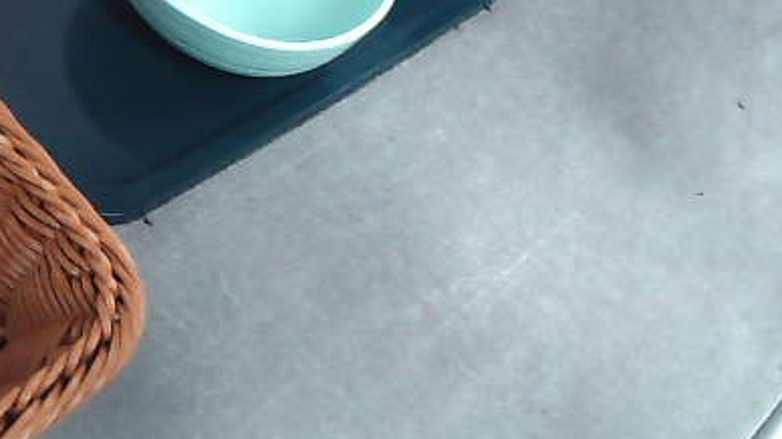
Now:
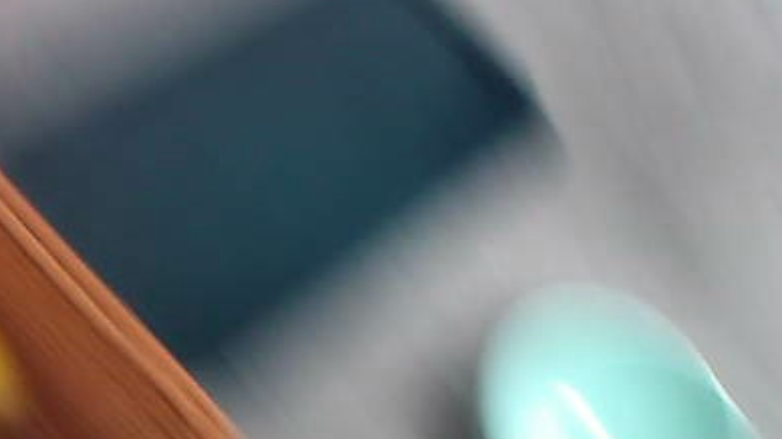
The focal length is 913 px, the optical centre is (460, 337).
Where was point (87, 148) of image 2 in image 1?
out of view
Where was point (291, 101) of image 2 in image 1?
out of view
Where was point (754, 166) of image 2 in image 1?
out of view
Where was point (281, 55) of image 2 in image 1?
out of view
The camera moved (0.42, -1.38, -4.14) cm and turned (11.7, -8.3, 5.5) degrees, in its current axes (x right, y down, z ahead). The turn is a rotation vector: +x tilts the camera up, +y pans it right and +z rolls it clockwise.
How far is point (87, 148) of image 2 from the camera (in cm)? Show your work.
Match in image 1: out of view, so can't triangulate
Estimated depth ~ 46.9 cm
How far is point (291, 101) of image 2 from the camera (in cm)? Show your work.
Match in image 1: out of view, so can't triangulate
Estimated depth ~ 52.1 cm
